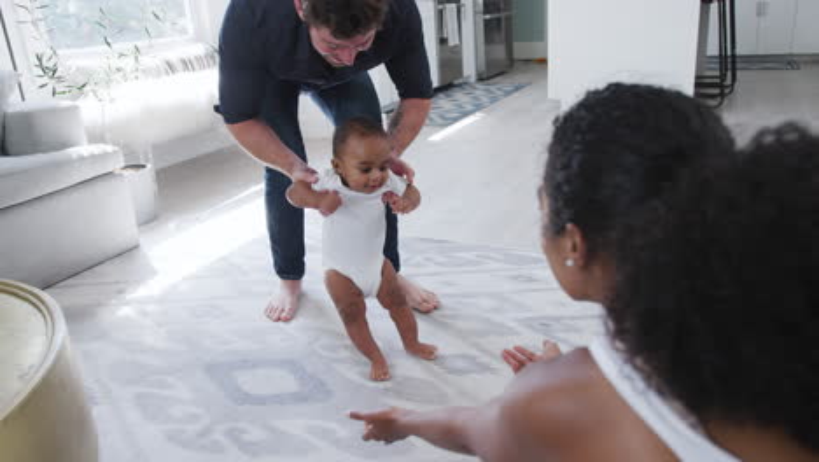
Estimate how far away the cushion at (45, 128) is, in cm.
211.3
